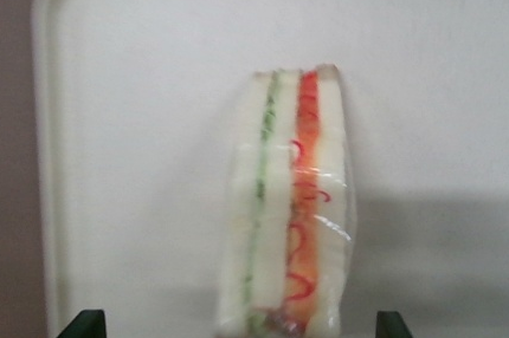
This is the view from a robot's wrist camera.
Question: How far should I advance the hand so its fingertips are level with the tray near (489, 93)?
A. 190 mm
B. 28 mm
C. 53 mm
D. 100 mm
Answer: D

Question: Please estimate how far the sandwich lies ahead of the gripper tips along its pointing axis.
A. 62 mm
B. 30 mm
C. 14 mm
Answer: B

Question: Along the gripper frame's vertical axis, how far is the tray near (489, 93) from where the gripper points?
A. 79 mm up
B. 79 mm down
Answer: A

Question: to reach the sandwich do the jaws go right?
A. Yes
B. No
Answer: A

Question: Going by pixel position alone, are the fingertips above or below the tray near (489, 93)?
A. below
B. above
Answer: A

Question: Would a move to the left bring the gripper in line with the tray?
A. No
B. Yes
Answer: A

